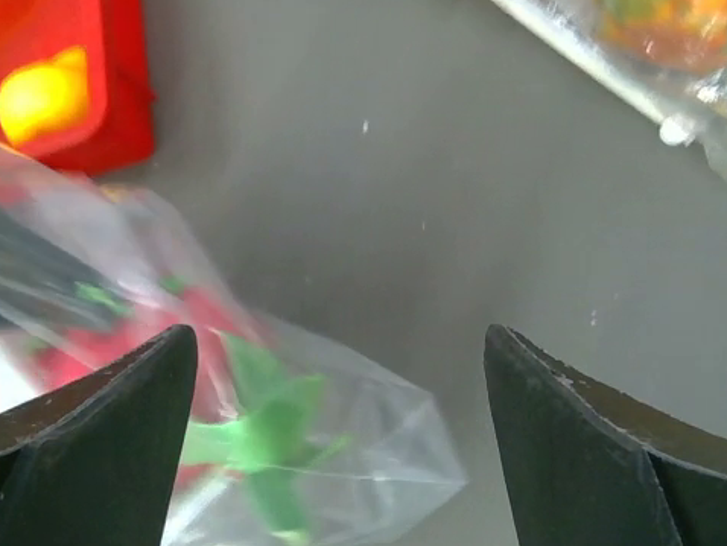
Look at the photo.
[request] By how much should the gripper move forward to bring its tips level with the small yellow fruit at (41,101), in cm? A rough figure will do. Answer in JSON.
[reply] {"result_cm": 24}
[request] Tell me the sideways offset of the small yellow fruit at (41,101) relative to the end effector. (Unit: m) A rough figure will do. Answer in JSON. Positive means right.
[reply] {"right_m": -0.20}
